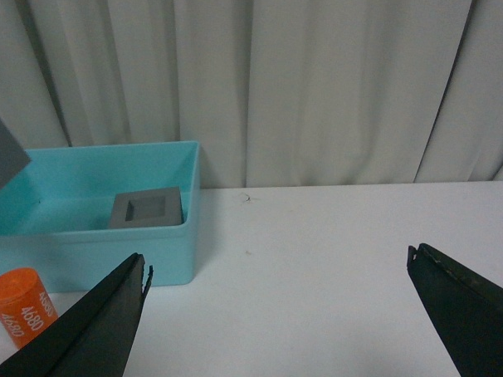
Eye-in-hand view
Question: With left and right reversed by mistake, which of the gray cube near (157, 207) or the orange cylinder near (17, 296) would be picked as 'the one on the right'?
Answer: the orange cylinder

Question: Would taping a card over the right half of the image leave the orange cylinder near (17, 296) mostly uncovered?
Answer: yes

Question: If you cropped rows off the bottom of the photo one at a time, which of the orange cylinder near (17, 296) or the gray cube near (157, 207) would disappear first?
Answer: the orange cylinder

